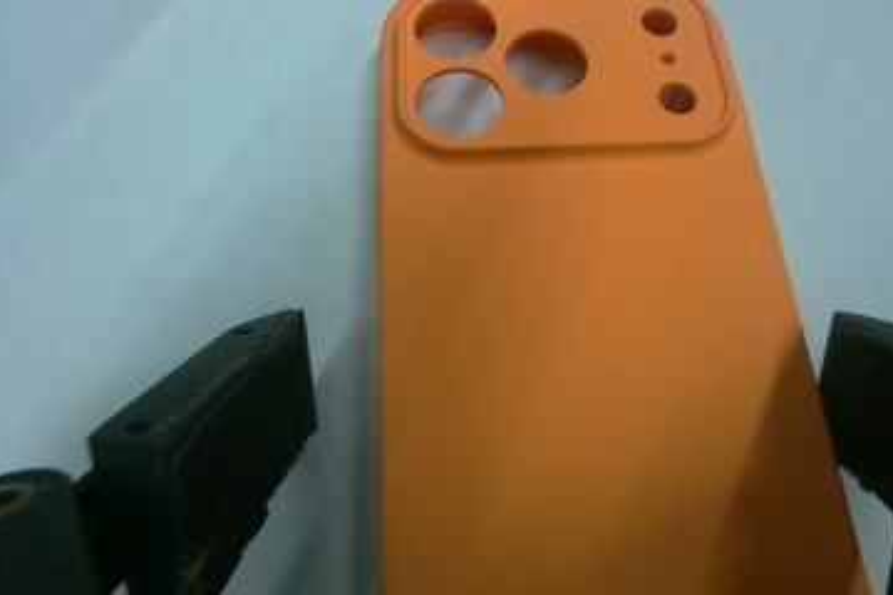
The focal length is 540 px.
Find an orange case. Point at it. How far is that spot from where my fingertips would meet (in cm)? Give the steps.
Where the fingertips would meet: at (562, 333), depth ≈ 11.4 cm
Orange case: at (608, 464), depth ≈ 7.6 cm
Forward = object depth - fingertip depth = 7.6 - 11.4 = -3.8 cm
Right of the fingertips ≈ 0.4 cm
Down from the fingertips ≈ 1.6 cm
Straight-line distance = √(forward² + right² + down²) = √((-3.8)² + 0.4² + 1.6²) = 4.1 cm
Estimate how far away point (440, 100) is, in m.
0.123
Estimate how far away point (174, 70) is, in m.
0.122
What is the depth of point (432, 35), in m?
0.120
